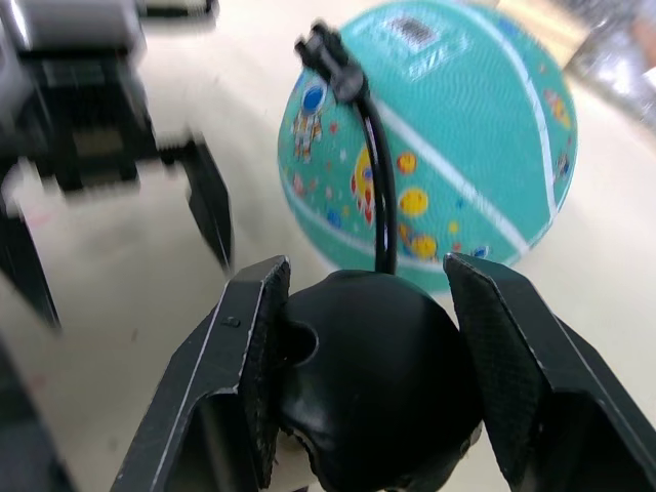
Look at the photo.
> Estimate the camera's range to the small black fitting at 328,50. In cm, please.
~15.6 centimetres.
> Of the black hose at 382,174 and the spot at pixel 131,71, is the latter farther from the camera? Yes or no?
Yes.
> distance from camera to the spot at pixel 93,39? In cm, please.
~14.4 centimetres.
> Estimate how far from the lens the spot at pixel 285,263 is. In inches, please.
~3.7 inches.
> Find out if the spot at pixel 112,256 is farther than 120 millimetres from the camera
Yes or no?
Yes.
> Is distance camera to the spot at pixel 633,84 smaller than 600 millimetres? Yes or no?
Yes.
